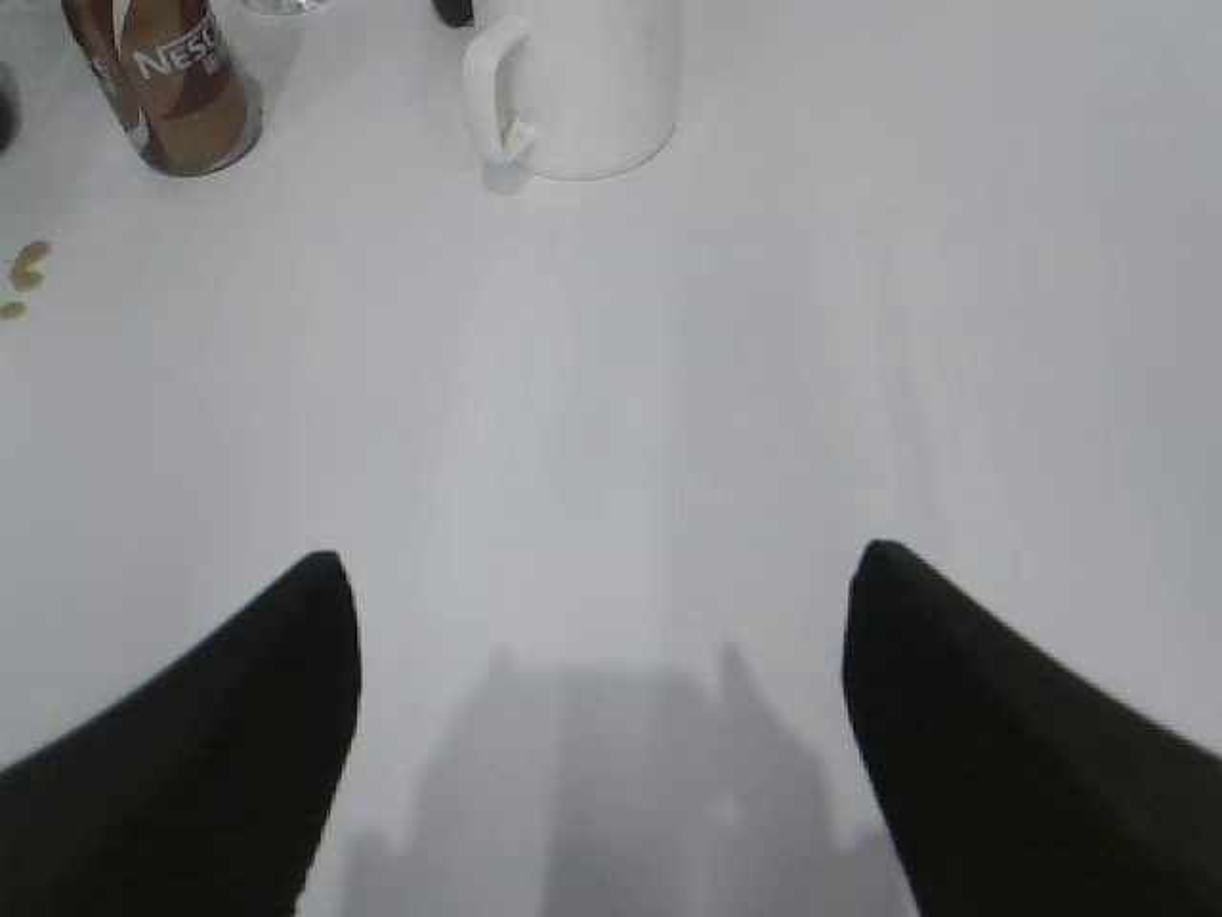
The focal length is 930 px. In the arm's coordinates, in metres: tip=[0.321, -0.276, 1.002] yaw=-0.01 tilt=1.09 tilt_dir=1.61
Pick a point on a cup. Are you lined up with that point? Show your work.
Cup: pixel (569, 81)
Going straight down, the gripper lands at: (649, 901)
Gap right in the image ≈ -0.019 m
Gap up in the image ≈ 0.290 m
Image right, in the arm's axes = (cos(yaw), sin(yaw)) = (cos(-0.01), sin(-0.01)) = (1.000, -0.010)
Image up, in the arm's axes = (-sin(yaw), cos(yaw)) = (0.010, 1.000)
Move = gap right × image right + gap up × image up = -0.019 × (1.000, -0.010) + 0.290 × (0.010, 1.000) = (-0.016, 0.290) m
Goal = tip + move = (0.321, -0.276) + (-0.016, 0.290) = (0.305, 0.014) m
Distance to move = √((-0.016)² + 0.290²) = 0.290 m
Lined up (within 0.02 m)? 0.290 ≥ 0.02, so no
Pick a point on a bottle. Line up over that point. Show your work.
Bottle: pixel (159, 58)
Going straight down, the gripper lands at: (649, 901)
Gap right in the image ≈ -0.189 m
Gap up in the image ≈ 0.309 m
Image right, in the arm's axes = (cos(yaw), sin(yaw)) = (cos(-0.01), sin(-0.01)) = (1.000, -0.010)
Image up, in the arm's axes = (-sin(yaw), cos(yaw)) = (0.010, 1.000)
Move = gap right × image right + gap up × image up = -0.189 × (1.000, -0.010) + 0.309 × (0.010, 1.000) = (-0.186, 0.311) m
Goal = tip + move = (0.321, -0.276) + (-0.186, 0.311) = (0.135, 0.035) m
Distance to move = √((-0.186)² + 0.311²) = 0.362 m
Already lined up (within 0.02 m)? 0.362 ≥ 0.02, so no
